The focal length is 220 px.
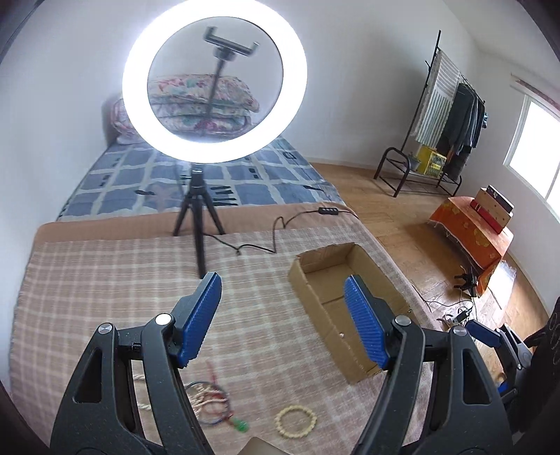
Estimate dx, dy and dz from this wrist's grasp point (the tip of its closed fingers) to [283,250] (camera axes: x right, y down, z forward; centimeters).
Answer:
(0.6, 3.3, 36.3)

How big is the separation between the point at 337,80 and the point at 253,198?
1.415m

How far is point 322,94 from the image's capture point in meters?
1.490

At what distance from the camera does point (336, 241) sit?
1.838 ft

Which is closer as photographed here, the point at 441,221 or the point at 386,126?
the point at 441,221

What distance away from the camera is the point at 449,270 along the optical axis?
1.081 meters

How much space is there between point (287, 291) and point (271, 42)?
1.383ft

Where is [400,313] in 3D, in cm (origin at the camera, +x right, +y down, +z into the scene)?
(24.2, 18.8, 35.9)

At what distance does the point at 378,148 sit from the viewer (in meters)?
2.023

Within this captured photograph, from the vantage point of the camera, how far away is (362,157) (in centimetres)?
203.9

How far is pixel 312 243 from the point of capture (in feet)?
1.743

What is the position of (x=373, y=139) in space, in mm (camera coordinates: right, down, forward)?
(929, -822, 1924)

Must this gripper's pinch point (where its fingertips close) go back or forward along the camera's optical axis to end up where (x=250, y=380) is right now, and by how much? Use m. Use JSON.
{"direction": "forward", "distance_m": 0.126}

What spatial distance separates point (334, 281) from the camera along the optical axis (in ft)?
1.442

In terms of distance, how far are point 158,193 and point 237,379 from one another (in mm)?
549

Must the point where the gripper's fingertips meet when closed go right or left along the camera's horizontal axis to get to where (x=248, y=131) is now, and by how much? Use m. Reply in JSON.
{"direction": "left", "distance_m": 0.048}

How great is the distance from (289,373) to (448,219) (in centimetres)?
166.5

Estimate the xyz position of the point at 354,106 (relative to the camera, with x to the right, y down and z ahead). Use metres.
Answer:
(0.646, -1.004, 1.632)

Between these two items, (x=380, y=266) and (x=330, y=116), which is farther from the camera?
(x=330, y=116)

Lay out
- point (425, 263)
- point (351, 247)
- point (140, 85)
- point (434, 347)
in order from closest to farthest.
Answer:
point (434, 347), point (140, 85), point (351, 247), point (425, 263)

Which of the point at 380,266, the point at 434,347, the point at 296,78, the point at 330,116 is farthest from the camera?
the point at 330,116

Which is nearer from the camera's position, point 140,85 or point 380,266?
point 140,85

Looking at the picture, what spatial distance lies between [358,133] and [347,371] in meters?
1.998

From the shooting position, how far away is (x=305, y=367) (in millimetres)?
288

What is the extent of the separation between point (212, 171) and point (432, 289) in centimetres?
122.8

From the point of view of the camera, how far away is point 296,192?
0.751 m

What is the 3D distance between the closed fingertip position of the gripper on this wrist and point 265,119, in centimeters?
24.4
